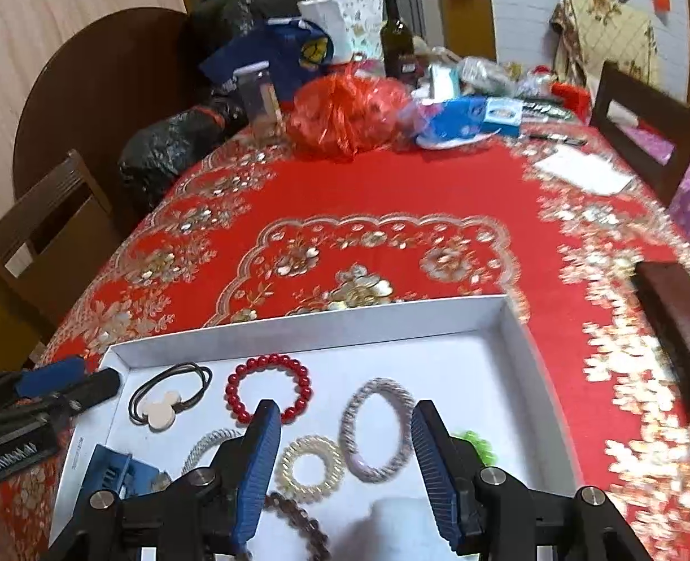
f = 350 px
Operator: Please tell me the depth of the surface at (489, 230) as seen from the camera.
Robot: 13.5 in
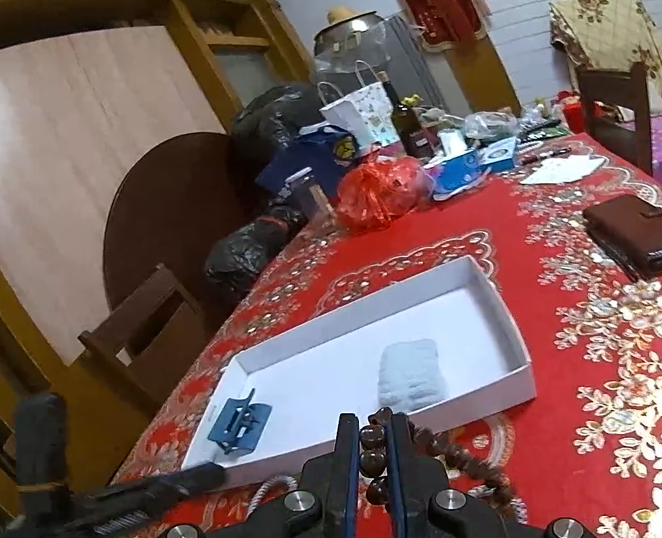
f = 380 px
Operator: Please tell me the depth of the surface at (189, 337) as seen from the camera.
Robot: 42.1 in
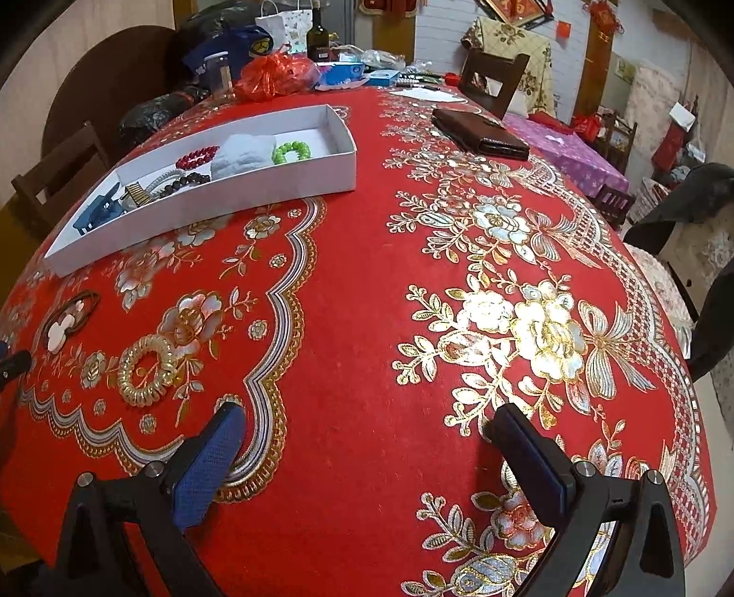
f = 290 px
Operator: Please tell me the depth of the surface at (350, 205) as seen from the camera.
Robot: 8.2 in
